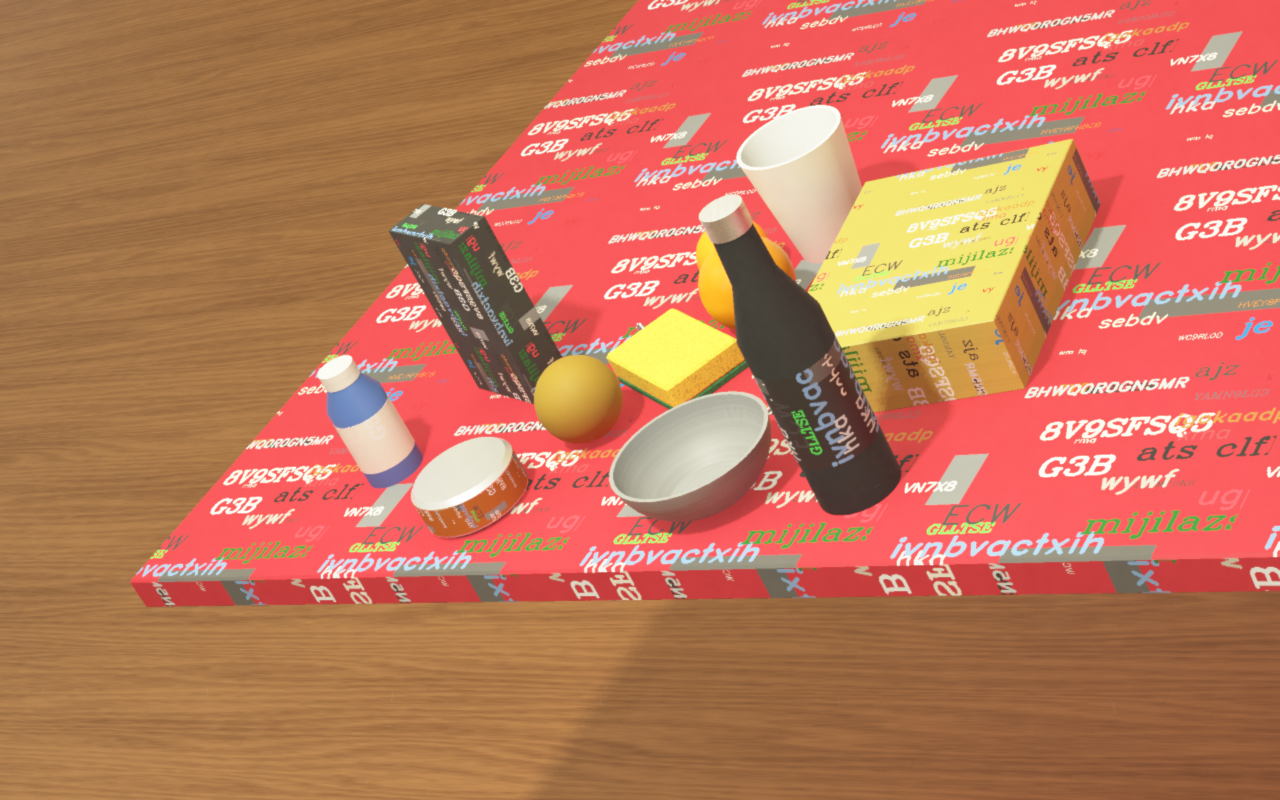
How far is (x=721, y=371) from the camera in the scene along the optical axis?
2.035 m

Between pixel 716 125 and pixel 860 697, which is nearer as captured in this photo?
pixel 716 125

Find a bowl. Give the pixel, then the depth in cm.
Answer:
[694,458], 195.0 cm

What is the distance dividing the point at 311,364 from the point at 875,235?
220.7cm

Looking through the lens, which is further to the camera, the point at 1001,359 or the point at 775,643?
the point at 775,643

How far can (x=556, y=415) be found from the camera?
79.64 inches

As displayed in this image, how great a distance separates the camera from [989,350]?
72.45 inches

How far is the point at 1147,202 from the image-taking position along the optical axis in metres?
1.984

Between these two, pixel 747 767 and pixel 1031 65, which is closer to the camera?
pixel 1031 65

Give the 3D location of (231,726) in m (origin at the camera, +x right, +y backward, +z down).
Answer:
(-0.499, -3.332, 0.399)

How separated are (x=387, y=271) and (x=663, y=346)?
222.9cm

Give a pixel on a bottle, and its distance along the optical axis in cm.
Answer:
[369,424], 211.7 cm

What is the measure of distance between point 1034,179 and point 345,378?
550 mm

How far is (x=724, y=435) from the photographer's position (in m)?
1.945

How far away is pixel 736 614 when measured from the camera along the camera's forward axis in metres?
3.044

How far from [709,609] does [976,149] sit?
1.021 metres

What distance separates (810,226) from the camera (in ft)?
6.909

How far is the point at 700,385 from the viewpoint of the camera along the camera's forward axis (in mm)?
2030

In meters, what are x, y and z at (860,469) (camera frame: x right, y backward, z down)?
(0.146, -1.801, 0.046)
